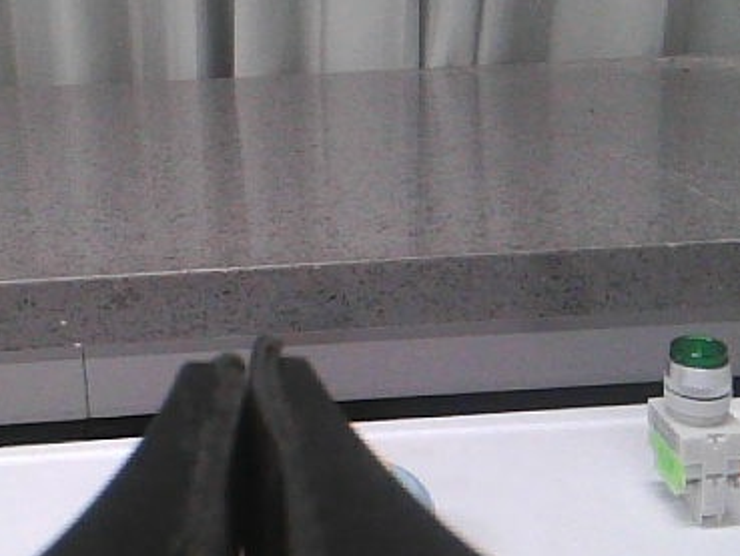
The span of the green-capped switch from edge to edge is 4.0 centimetres.
The green-capped switch lies at roughly 43.5 centimetres from the camera.
Physically, the green-capped switch is about 8.3 centimetres in length.
